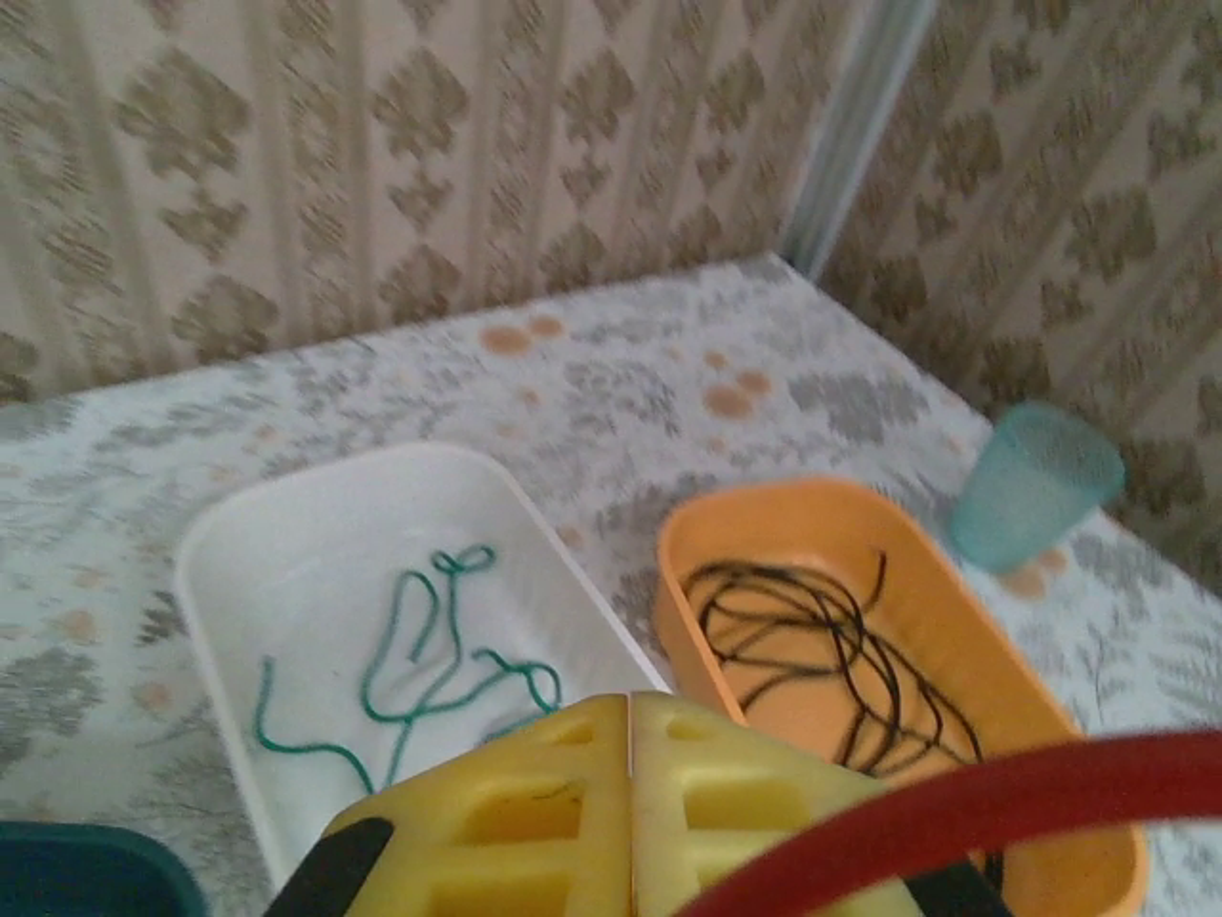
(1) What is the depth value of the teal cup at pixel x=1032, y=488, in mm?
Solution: 446mm
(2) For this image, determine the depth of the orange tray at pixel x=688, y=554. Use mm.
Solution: 427mm
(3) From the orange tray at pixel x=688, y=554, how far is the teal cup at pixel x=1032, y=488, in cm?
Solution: 21.4cm
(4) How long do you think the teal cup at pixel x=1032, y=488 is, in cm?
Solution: 11.4cm
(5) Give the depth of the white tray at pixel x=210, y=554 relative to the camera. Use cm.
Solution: 33.9cm
